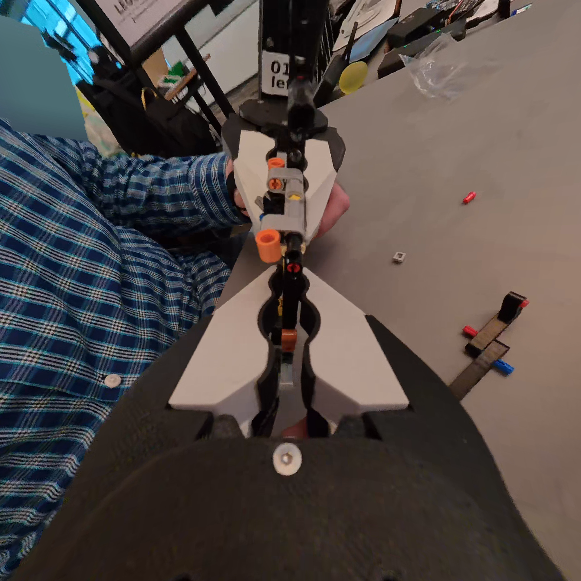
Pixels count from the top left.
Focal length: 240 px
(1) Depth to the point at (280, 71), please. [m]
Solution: roughly 0.194m
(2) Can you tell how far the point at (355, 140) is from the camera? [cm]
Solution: roughly 36.2cm
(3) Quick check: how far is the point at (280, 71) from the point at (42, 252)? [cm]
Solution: roughly 24.2cm
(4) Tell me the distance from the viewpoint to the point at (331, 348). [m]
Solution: roughly 0.080m
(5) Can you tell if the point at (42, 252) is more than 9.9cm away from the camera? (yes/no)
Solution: yes
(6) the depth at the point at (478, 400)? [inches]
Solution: roughly 5.6in
